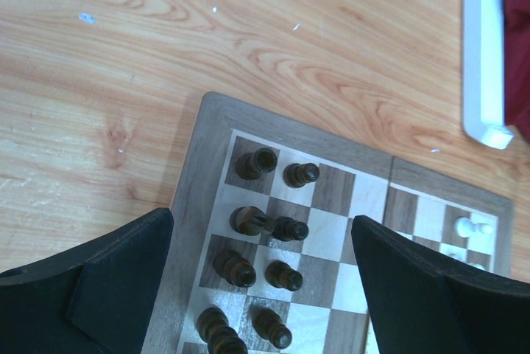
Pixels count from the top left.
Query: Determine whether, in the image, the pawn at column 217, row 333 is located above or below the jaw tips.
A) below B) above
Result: A)
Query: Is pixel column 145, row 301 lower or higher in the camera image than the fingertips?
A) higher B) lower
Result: B)
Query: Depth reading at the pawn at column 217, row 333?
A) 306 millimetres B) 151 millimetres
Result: B)
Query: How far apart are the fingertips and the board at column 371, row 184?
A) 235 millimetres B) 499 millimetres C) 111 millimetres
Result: C)
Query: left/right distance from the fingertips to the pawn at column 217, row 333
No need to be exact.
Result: 19 millimetres left.
